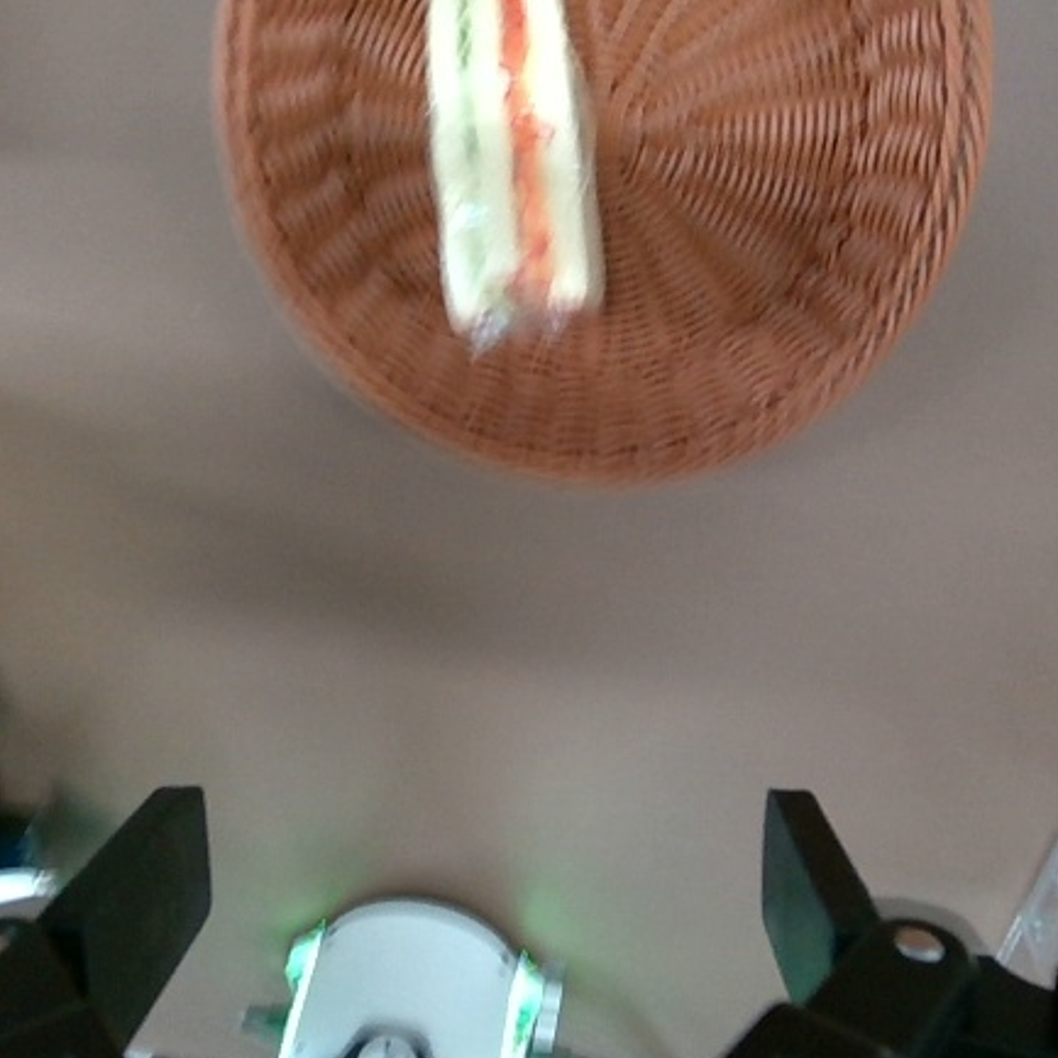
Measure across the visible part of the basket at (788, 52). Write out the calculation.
Physical span: about 28.8 cm
Edges: (235, 191), (971, 191)
Apparent span = 971 - 235 = 736 px
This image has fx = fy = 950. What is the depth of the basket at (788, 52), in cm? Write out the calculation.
Distance from the camera = focal length * physical span / apparent span = 950 * 28.8 / 736 = 37.2 cm
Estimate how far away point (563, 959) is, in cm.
68.7
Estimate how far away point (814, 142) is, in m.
0.395
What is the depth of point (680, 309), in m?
0.436
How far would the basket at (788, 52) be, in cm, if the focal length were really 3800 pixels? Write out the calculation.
Distance from the camera = focal length * physical span / apparent span = 3800 * 28.8 / 736 = 148.7 cm
